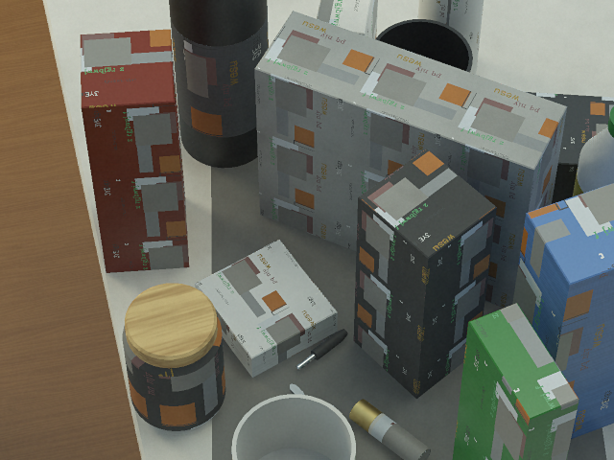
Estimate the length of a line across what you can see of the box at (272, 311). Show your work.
True span: about 8.8 cm
Edge pixels: (243, 258), (295, 352)
Apparent span = sqrt((295 - 243)^2 + (352 - 258)^2) = 107 px
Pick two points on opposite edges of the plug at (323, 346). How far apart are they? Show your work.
True span: about 4.9 cm
Edge pixels: (296, 368), (345, 331)
Apparent span = sqrt((345 - 296)^2 + (368 - 331)^2) = 61 px
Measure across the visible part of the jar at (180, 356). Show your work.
True span: about 7.0 cm
Edge pixels: (126, 360), (222, 353)
Apparent span = sqrt((222 - 126)^2 + (360 - 353)^2) = 96 px
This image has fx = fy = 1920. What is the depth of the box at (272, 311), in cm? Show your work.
Depth = focal length * true span / apparent span = 1920 * 8.8 / 107 = 157.9 cm
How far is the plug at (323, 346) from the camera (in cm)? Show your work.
Depth = focal length * true span / apparent span = 1920 * 4.9 / 61 = 154.2 cm
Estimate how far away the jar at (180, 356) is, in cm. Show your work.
Depth = focal length * true span / apparent span = 1920 * 7.0 / 96 = 140.0 cm
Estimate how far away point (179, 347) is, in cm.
136.7
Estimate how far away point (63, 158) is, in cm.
240.9
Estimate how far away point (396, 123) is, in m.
1.393
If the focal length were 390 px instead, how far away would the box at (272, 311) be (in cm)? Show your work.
Depth = focal length * true span / apparent span = 390 * 8.8 / 107 = 32.1 cm
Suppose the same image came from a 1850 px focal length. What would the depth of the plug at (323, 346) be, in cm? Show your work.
Depth = focal length * true span / apparent span = 1850 * 4.9 / 61 = 148.6 cm
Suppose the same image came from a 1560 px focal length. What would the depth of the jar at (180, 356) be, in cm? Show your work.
Depth = focal length * true span / apparent span = 1560 * 7.0 / 96 = 113.8 cm
